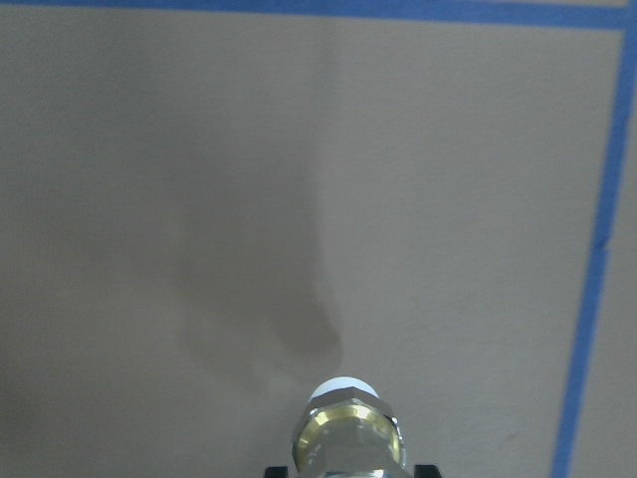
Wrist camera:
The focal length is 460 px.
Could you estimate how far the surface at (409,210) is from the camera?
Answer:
About 0.224 meters.
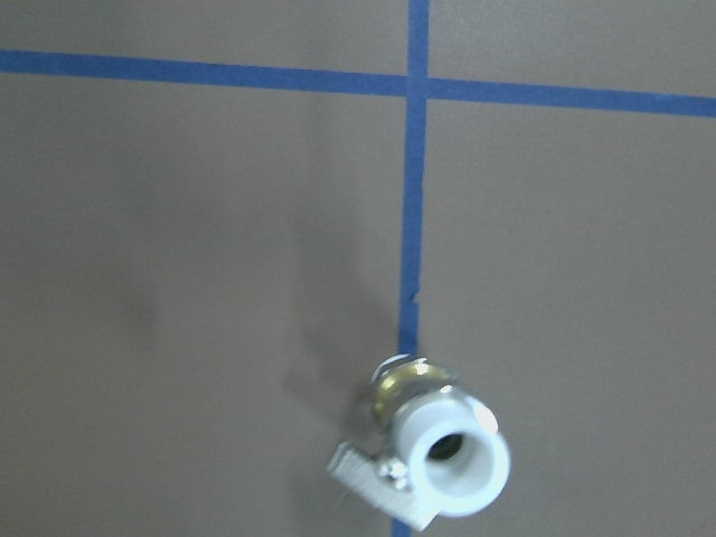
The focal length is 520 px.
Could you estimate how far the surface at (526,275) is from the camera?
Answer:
About 0.285 meters.
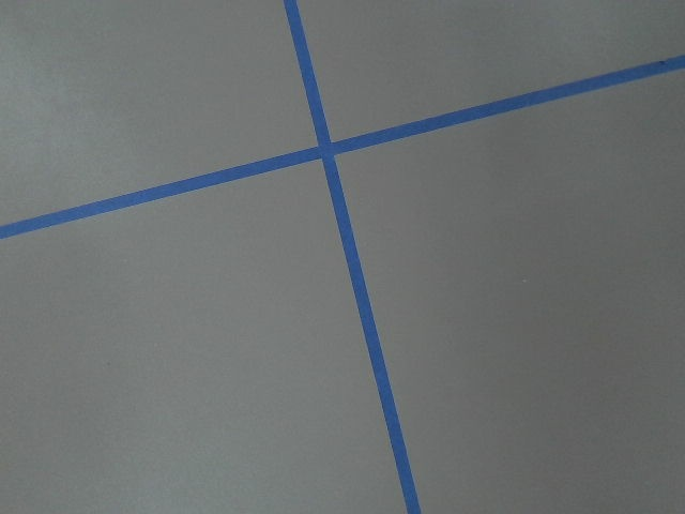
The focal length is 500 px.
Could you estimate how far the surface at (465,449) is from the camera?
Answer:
About 0.385 meters.
